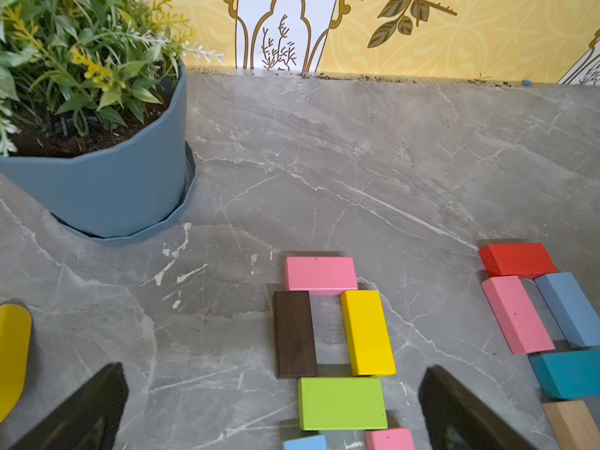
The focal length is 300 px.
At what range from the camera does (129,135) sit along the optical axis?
0.168 meters

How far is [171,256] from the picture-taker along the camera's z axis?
0.854ft

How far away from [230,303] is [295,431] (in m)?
0.097

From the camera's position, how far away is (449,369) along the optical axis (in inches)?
10.56

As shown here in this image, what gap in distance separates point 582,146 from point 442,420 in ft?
1.718

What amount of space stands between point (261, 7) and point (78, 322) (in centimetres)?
38.0

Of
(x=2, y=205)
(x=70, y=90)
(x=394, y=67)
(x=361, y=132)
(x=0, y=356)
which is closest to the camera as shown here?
(x=70, y=90)

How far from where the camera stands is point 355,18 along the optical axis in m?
0.404

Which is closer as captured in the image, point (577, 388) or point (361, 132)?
point (577, 388)

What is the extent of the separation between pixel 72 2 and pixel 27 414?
24.2cm

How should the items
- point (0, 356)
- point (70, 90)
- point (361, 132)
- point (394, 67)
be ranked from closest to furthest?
point (70, 90) < point (0, 356) < point (361, 132) < point (394, 67)

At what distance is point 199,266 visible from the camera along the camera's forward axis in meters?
0.262

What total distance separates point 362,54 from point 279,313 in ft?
1.245

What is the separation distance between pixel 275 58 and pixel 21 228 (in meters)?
0.360

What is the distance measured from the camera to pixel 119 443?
195 millimetres

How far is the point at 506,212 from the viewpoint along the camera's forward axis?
366mm

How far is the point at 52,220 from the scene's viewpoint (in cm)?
25.1

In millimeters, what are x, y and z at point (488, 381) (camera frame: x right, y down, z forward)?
(151, 118, 272)

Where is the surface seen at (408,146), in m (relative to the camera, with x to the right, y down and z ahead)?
(0.131, -0.092, 0.389)

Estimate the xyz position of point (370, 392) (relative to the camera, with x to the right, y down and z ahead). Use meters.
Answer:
(0.049, 0.112, 0.231)

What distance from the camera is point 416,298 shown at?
0.292 metres

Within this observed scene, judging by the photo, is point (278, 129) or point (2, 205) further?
point (278, 129)

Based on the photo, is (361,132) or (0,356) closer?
(0,356)
